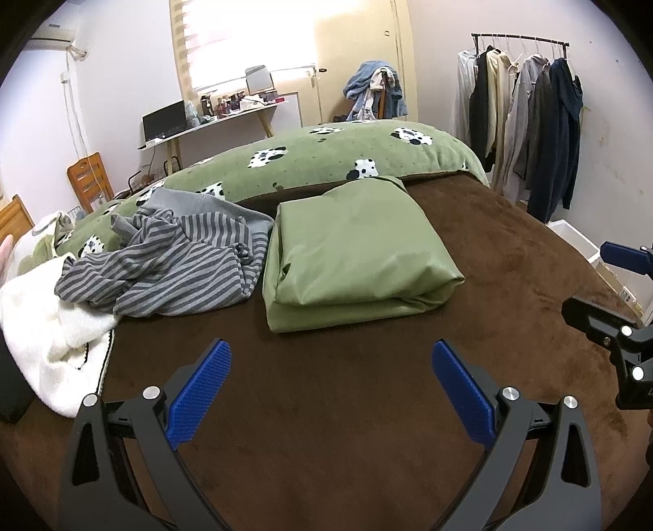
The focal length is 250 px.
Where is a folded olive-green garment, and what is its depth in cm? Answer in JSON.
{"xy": [351, 253], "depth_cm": 34.4}
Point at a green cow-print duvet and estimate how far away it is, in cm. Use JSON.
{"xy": [326, 159], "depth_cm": 56.8}
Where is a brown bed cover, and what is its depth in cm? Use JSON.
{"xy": [326, 429], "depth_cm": 22.9}
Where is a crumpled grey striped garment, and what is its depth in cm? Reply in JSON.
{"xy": [171, 265], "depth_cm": 40.5}
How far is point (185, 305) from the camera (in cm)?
37.6
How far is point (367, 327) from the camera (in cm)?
32.8
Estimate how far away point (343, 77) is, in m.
1.583
